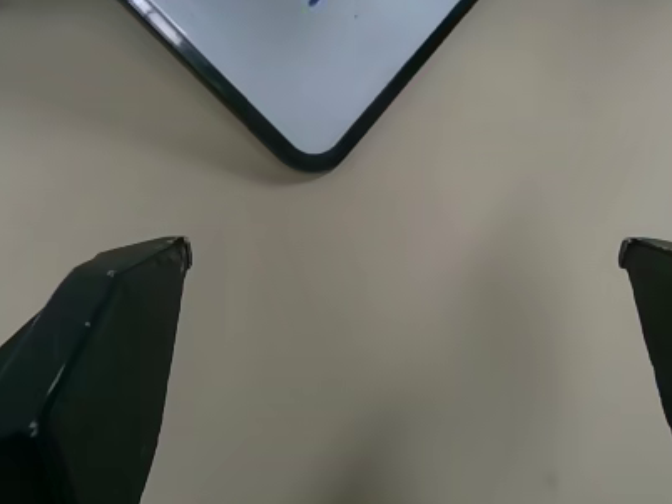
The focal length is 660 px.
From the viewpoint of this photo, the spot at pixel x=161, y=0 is 165 mm away.
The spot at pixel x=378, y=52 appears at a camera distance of 189 mm.
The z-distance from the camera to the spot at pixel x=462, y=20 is 207 mm.
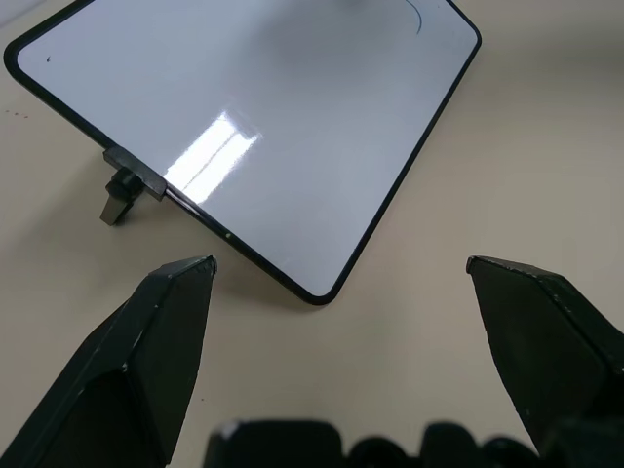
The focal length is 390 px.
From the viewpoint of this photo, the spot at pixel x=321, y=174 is 221 mm away.
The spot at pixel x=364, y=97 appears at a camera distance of 249 mm.
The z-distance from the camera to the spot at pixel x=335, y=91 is 239 mm.
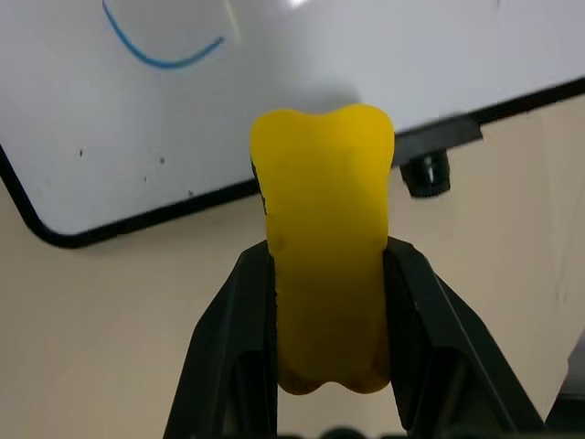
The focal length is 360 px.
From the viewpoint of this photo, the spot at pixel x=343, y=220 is 84 mm away.
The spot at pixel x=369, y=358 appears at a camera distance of 81 mm.
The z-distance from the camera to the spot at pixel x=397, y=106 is 110 mm.
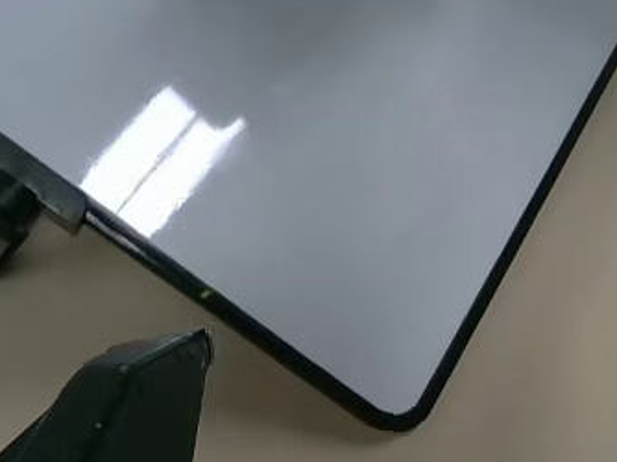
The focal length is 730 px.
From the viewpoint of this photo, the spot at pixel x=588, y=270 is 213 mm away.
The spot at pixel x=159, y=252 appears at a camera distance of 184 mm.
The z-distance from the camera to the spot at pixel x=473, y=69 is 234 mm.
